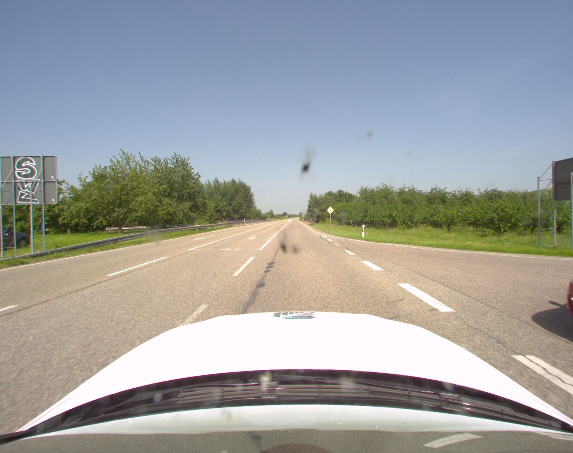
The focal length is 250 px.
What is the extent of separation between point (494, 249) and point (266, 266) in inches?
397

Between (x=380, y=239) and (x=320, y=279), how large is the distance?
1095cm

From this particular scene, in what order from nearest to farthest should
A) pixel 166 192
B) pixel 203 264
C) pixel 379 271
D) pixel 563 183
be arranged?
pixel 379 271, pixel 203 264, pixel 563 183, pixel 166 192

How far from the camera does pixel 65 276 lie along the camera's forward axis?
22.2ft

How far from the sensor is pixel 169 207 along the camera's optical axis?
27.9 meters

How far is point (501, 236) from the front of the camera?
19.1 meters

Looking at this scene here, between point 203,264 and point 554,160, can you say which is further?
point 554,160

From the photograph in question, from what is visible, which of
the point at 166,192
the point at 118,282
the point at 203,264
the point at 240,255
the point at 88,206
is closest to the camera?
the point at 118,282

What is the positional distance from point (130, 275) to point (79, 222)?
73.3ft

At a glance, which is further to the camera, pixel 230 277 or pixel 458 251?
pixel 458 251

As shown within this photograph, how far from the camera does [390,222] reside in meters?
31.4

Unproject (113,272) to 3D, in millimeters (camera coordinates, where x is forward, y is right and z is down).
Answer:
(7296, -4927, 1274)

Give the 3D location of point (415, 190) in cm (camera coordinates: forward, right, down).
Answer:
(6405, 3325, -926)

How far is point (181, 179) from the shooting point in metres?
33.5

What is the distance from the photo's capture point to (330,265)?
7901mm

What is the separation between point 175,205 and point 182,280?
27.7m

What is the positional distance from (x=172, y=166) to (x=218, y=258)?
2721 centimetres

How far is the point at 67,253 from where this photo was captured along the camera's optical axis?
1072cm

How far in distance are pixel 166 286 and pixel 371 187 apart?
61.4m

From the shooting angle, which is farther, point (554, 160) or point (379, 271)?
point (554, 160)

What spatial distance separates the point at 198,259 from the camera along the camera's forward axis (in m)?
9.30

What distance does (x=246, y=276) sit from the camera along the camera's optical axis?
6.55 metres

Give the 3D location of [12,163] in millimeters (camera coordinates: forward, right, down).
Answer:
(11201, -12104, -2743)
